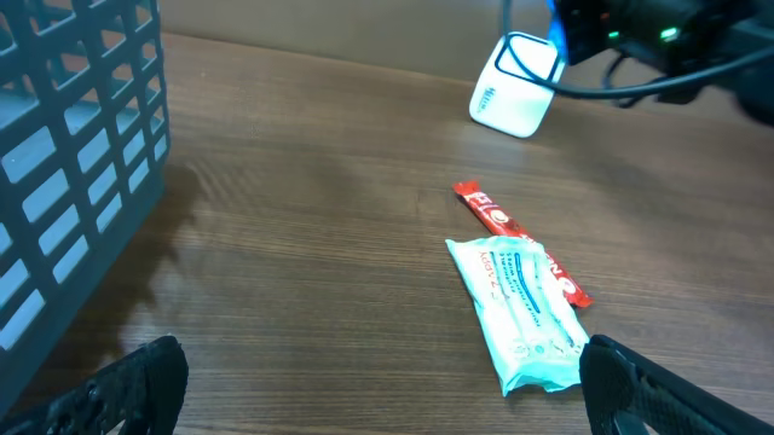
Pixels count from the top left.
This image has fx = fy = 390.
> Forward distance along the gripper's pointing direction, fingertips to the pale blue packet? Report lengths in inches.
Around 4.8 inches forward.
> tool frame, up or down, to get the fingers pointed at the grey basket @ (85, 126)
You'd move up.
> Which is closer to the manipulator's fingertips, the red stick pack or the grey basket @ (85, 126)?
Closer one's the grey basket.
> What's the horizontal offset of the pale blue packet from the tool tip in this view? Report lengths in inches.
3.8 inches to the right, roughly.
